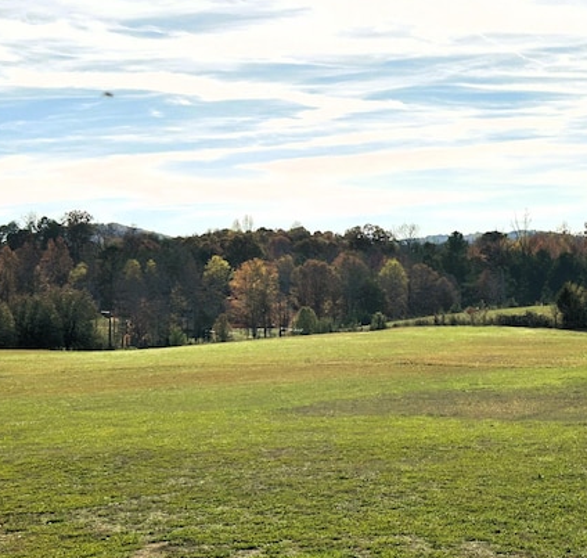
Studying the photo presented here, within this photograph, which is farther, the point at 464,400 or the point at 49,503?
the point at 464,400

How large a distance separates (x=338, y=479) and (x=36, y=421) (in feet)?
50.7

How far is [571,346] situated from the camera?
6441 cm

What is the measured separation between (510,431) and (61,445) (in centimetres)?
1327

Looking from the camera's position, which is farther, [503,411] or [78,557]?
[503,411]

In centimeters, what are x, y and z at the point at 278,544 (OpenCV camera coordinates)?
(-24, 434, 1437)

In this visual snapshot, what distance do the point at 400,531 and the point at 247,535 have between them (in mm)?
2617

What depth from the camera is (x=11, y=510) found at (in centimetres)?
1722

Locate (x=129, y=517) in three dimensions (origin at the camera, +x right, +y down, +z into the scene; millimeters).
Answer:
(-3097, 4498, 16599)

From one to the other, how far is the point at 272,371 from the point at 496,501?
34226mm

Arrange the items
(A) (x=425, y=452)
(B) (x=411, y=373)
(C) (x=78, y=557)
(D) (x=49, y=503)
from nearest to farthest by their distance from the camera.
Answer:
(C) (x=78, y=557) → (D) (x=49, y=503) → (A) (x=425, y=452) → (B) (x=411, y=373)

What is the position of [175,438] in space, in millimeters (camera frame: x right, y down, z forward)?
(-3540, 4767, 26274)

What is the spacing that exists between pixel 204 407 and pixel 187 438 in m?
8.16

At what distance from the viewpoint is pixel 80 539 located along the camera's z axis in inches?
591

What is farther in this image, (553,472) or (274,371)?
(274,371)

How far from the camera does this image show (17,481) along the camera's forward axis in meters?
20.1

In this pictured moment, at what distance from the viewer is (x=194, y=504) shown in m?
17.5

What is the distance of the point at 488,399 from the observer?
3536 centimetres

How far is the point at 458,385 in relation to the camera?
1612 inches

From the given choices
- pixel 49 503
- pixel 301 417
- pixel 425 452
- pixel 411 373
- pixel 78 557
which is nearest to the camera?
pixel 78 557

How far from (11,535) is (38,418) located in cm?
1717

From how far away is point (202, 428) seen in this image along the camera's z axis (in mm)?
28323

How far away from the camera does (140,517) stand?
16599 millimetres
